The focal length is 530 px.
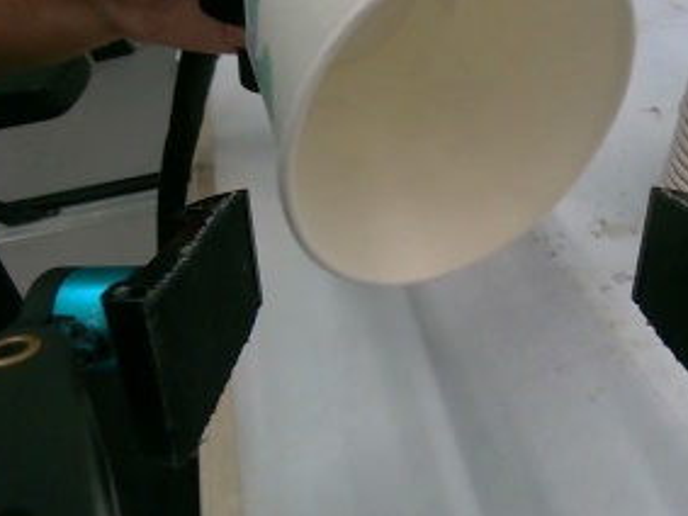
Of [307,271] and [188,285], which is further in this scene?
[307,271]

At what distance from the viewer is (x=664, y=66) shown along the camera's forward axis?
1.076 feet

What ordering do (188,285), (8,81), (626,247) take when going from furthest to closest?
1. (8,81)
2. (626,247)
3. (188,285)

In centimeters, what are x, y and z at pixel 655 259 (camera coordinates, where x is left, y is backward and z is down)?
(-6.0, -9.6, 0.0)

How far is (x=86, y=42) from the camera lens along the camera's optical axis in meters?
0.286

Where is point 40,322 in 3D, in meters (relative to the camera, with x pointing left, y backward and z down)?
(0.045, -0.085, 0.010)

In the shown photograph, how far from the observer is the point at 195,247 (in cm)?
8.7

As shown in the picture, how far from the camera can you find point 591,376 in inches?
7.06

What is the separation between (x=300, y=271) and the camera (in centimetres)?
24.7

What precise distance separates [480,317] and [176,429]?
152 millimetres

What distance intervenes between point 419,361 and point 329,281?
0.060 metres

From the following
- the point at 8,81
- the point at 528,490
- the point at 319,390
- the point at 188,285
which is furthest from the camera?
the point at 8,81

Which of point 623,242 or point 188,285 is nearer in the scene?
point 188,285

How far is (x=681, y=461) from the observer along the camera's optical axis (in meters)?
0.153

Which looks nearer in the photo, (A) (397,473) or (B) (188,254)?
(B) (188,254)

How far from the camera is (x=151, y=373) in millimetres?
74

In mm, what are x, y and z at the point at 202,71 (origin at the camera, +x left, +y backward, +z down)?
(72, -280, -96)

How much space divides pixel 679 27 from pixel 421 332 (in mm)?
337

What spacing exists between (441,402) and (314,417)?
1.77 inches

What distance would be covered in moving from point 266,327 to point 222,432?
0.155ft

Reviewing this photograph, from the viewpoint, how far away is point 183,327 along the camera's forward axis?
3.14 inches

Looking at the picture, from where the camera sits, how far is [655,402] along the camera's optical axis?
168mm

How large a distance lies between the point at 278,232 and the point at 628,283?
0.164m
